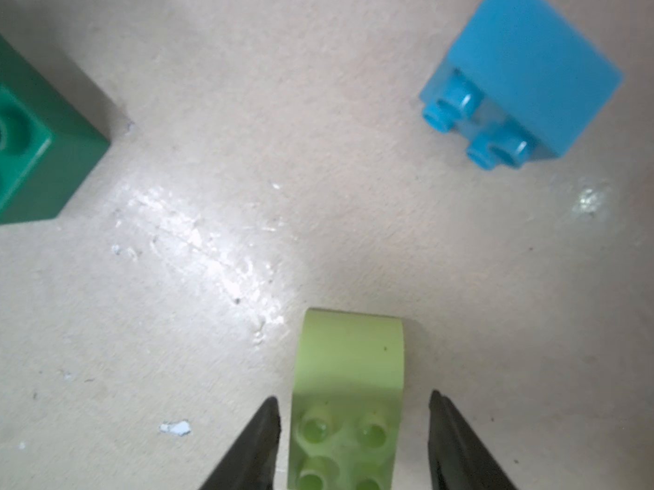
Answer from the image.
EE vertical move in image to aim at the mid-blue brick: up
TCP lateral offset to the mid-blue brick: right 33 millimeters
the mid-blue brick along-axis distance ahead of gripper: 8 millimeters
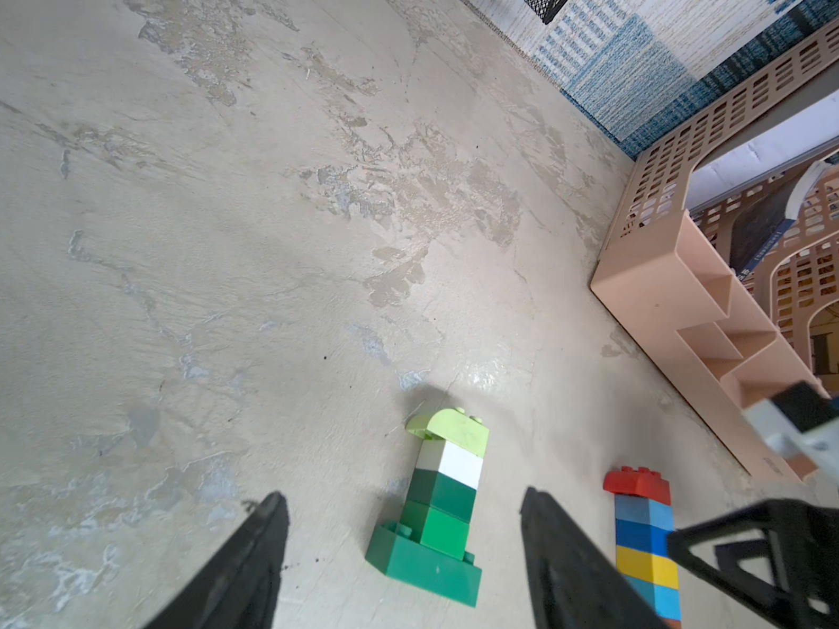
EE vertical move in image to aim at the striped lego tower at [416, 548]: down
TCP lateral offset to the yellow brick at [649, 567]: right 186 millimeters
the striped lego tower at [416, 548] along-axis distance ahead of gripper: 58 millimeters
